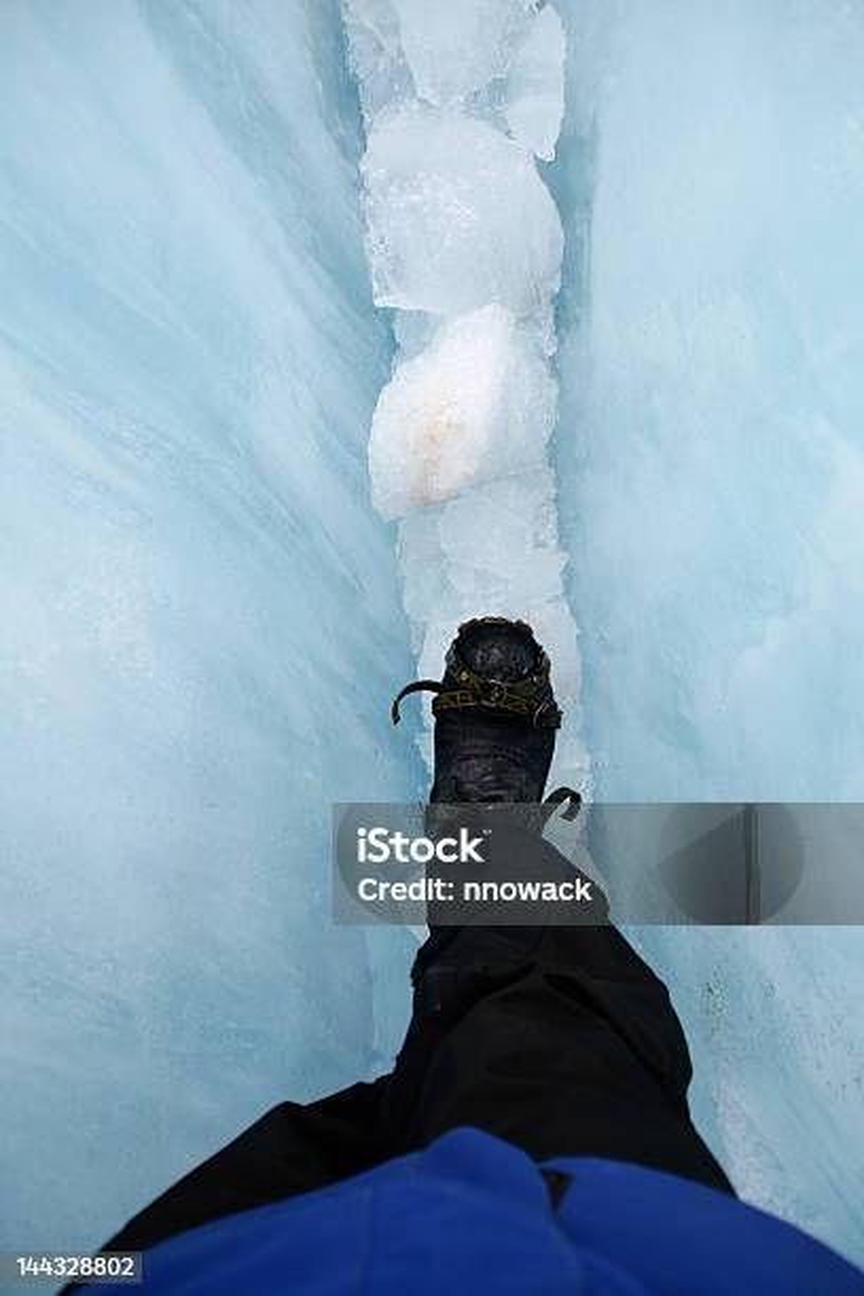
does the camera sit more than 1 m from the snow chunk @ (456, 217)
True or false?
True.

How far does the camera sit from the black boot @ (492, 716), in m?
From where the picture was taken, the black boot @ (492, 716) is about 1.84 m away.

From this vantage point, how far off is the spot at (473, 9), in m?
The scene depth at the spot at (473, 9) is 1.92 m.

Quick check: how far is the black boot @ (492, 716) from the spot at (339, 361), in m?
The Euclidean distance from the black boot @ (492, 716) to the spot at (339, 361) measures 0.55 m.

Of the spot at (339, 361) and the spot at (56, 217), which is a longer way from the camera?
Comparing the spot at (339, 361) with the spot at (56, 217), the object at greater depth is the spot at (339, 361).

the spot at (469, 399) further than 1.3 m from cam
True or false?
True.

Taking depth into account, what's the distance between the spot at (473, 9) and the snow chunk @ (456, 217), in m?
Straight-line distance, the spot at (473, 9) to the snow chunk @ (456, 217): 0.28 m.

